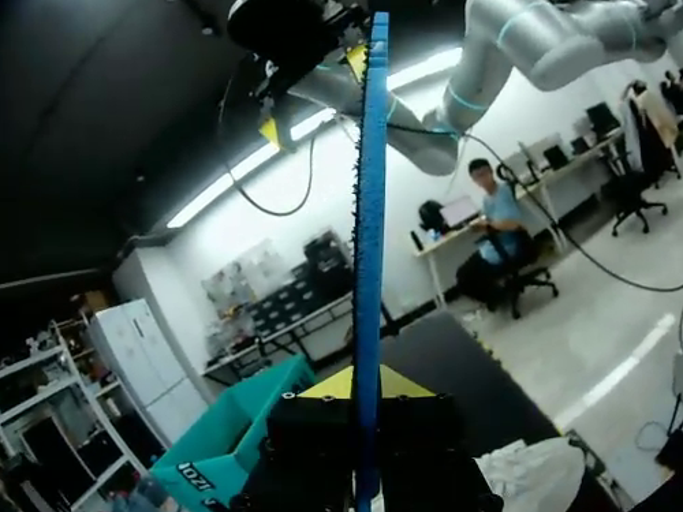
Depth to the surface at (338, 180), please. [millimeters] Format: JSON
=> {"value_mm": 3216}
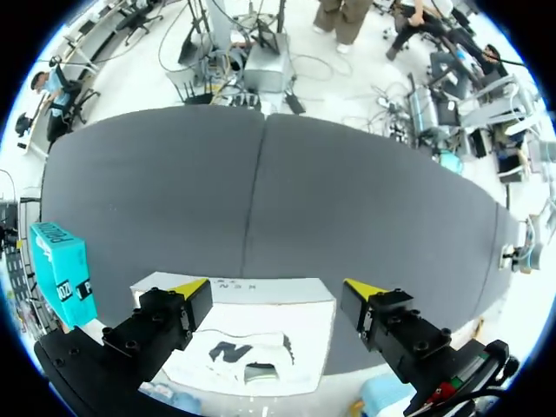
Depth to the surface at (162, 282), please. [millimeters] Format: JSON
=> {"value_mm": 295}
